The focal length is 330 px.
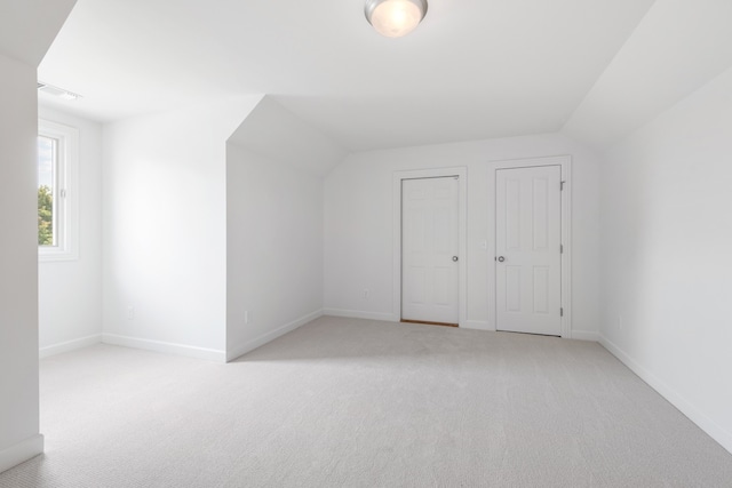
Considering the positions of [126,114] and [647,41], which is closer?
[647,41]

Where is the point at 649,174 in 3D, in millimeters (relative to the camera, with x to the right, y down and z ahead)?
(2389, -589, 2744)

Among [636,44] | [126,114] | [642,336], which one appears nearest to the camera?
[636,44]

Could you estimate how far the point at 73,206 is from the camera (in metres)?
3.44

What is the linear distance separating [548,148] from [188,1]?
3850 mm

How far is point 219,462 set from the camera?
172 centimetres

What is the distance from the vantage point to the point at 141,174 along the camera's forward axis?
3482 mm

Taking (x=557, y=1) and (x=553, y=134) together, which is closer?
(x=557, y=1)

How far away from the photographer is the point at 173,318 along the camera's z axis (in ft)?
11.0

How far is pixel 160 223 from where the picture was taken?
3391 millimetres

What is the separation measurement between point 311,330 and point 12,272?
115 inches

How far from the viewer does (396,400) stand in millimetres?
2395

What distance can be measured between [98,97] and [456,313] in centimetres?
458

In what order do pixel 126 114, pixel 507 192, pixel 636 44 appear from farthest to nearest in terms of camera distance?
pixel 507 192, pixel 126 114, pixel 636 44

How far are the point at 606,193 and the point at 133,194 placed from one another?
517 cm

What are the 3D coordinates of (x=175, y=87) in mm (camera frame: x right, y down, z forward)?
(-1617, -1330, 2760)

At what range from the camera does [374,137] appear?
4125 mm

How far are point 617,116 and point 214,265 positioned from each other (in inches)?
156

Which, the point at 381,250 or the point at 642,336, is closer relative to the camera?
the point at 642,336

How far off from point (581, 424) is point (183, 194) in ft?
12.5

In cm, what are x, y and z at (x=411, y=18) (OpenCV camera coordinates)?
(24, -120, 173)

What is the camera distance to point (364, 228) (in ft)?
15.9

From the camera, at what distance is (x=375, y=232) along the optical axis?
477 centimetres
